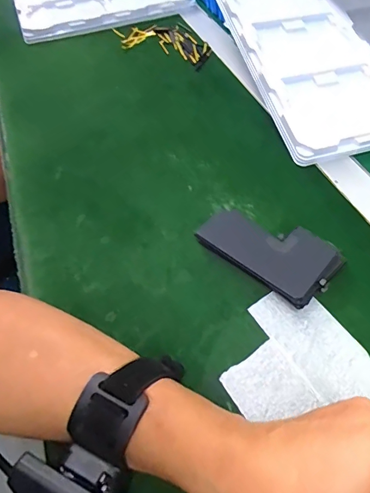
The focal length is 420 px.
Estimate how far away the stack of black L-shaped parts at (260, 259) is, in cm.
36.1
